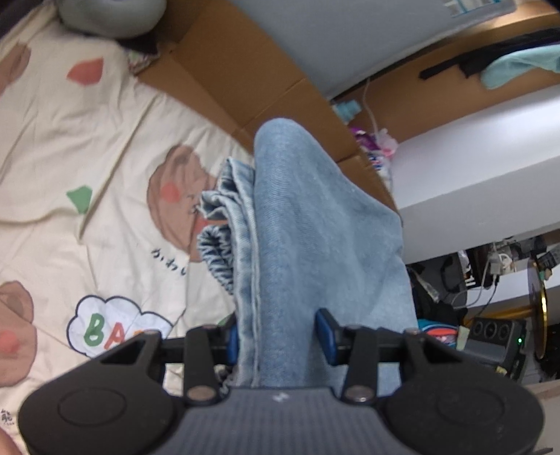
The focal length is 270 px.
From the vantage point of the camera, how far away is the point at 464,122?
681 mm

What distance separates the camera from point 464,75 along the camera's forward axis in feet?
1.91

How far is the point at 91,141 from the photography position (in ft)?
1.16

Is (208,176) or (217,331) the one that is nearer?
(217,331)

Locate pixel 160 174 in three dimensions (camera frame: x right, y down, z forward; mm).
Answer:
(-214, -98, 441)

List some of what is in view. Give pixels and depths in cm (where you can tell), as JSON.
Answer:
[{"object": "light-blue jeans", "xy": [312, 227]}, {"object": "gathered elastic waistband", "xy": [216, 252], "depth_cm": 16.2}, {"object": "cream printed bedsheet", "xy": [84, 147], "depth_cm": 34.3}]

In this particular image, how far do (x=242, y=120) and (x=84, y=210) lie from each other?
0.46 m

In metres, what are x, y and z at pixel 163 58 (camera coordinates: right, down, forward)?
(-0.295, -0.440, 0.539)

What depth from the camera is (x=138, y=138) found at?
1.387 feet

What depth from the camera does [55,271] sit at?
0.901 feet

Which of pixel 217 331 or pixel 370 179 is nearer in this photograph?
pixel 217 331

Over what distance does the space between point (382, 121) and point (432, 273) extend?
0.62m

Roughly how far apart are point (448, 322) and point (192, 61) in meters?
1.17

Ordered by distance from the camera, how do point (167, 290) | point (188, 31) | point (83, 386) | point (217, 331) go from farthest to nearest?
point (188, 31) → point (167, 290) → point (217, 331) → point (83, 386)

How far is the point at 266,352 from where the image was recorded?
0.11 metres

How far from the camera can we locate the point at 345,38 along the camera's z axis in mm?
468

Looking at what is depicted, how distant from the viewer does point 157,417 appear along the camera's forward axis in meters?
0.05

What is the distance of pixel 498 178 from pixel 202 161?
0.69 metres
